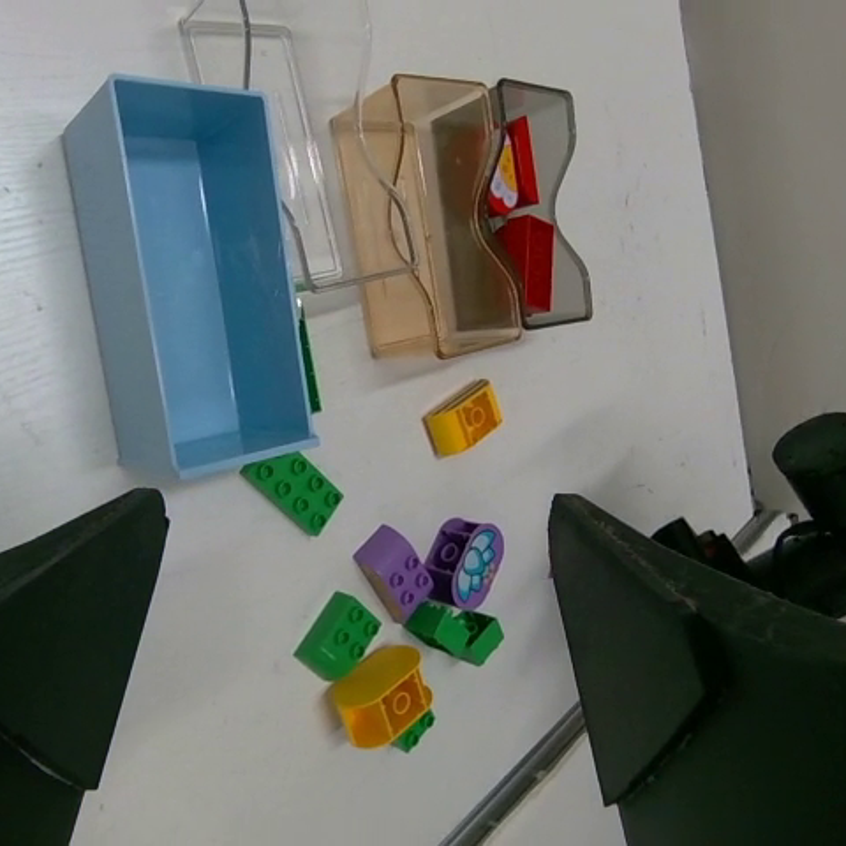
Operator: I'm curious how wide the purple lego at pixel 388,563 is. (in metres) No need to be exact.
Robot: 0.03 m.
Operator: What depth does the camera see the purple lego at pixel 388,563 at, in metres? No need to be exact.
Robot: 0.44 m.
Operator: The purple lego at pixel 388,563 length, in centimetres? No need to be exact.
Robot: 5 cm.
